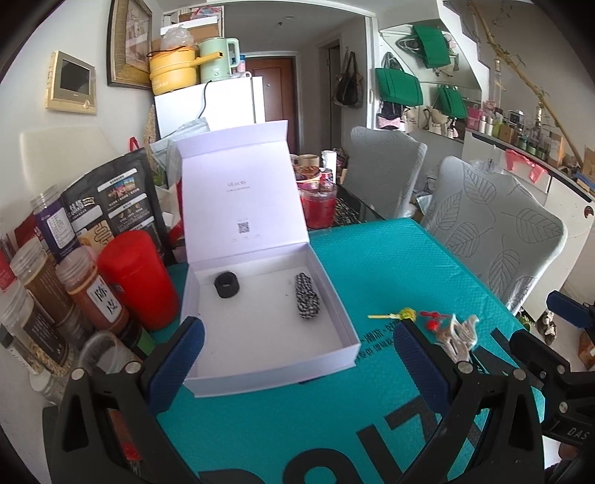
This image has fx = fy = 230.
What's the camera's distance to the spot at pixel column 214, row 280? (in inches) Approximately 15.0 in.
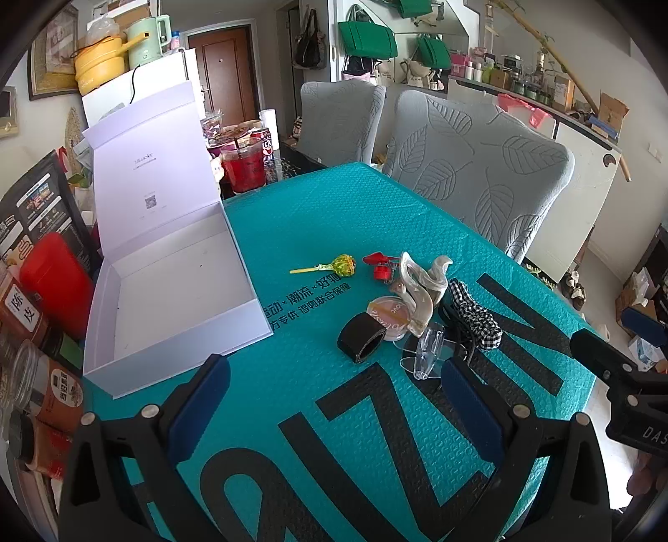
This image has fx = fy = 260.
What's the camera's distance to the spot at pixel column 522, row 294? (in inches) Approximately 10.7 in.
